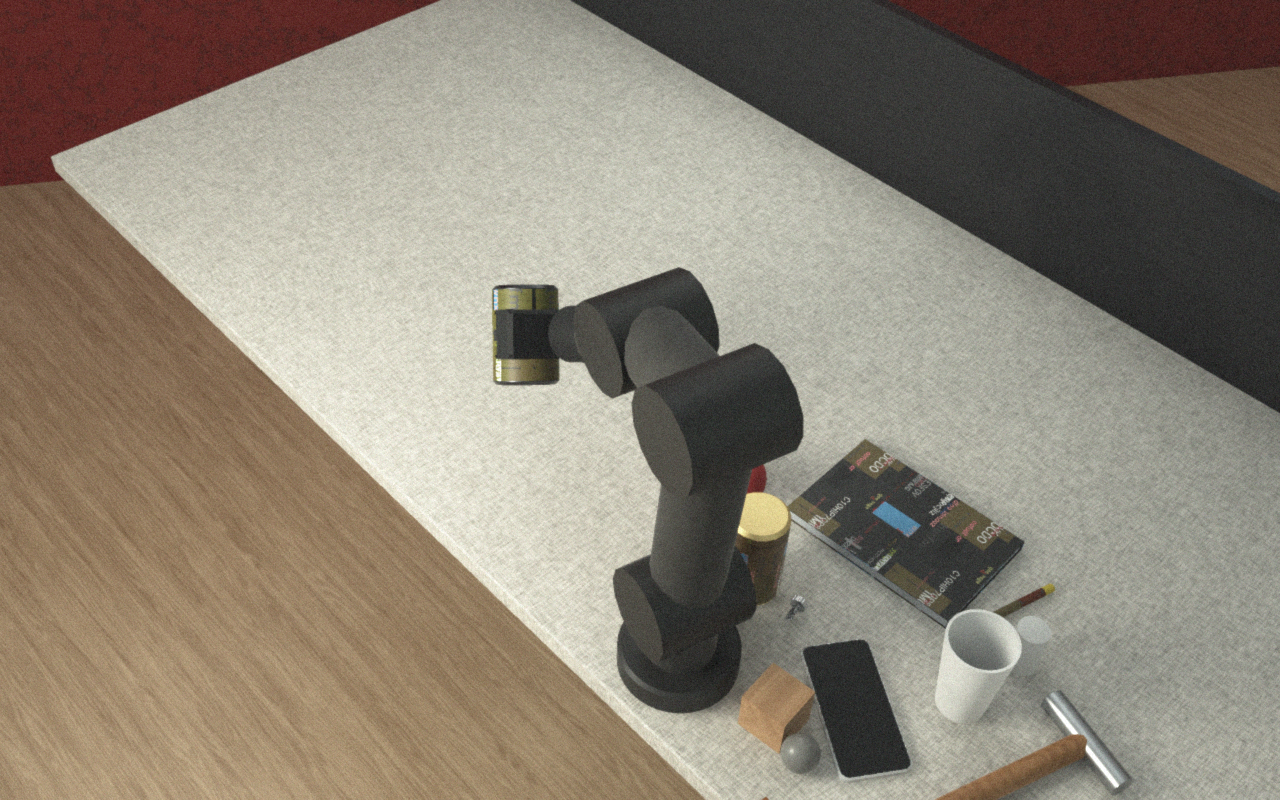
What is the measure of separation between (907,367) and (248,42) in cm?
221.6

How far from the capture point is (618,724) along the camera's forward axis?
7.749 ft

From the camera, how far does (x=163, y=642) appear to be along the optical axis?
2.455 m

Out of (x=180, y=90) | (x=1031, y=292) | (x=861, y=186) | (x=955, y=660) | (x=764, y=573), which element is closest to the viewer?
(x=955, y=660)

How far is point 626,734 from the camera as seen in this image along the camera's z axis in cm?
234.8

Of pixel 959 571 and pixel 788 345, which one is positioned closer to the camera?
pixel 959 571

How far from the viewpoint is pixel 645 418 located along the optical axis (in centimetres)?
108.9

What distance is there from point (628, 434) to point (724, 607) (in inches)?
15.57

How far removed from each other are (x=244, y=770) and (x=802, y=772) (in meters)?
1.334

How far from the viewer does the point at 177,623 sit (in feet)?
8.155

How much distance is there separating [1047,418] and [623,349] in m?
0.693

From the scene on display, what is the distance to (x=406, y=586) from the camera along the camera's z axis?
8.403 ft

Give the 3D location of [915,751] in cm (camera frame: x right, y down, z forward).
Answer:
(27.8, 35.5, 132.5)

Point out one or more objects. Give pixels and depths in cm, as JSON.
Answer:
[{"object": "book", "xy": [905, 531], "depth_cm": 150.5}, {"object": "block", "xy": [775, 707], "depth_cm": 129.6}]

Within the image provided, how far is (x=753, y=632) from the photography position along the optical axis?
4.658 feet

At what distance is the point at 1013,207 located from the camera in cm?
183.9

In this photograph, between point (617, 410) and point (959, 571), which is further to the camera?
point (617, 410)

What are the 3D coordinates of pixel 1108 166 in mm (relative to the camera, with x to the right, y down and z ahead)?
(604, -301, 1691)
